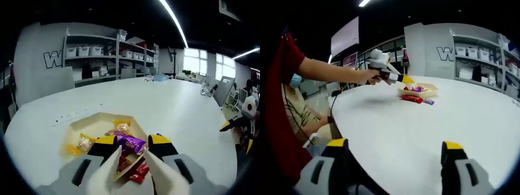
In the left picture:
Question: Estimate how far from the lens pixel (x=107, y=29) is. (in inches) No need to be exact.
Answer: The depth is 86 inches.

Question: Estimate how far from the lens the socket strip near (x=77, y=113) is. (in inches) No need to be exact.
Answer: The depth is 12 inches.

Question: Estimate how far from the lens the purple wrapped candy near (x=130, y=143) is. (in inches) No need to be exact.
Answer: The depth is 6 inches.

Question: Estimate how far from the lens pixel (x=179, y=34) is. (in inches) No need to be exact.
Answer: The depth is 105 inches.

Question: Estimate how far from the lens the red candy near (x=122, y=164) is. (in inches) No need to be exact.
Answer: The depth is 4 inches.

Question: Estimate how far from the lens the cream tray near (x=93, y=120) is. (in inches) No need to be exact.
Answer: The depth is 10 inches.

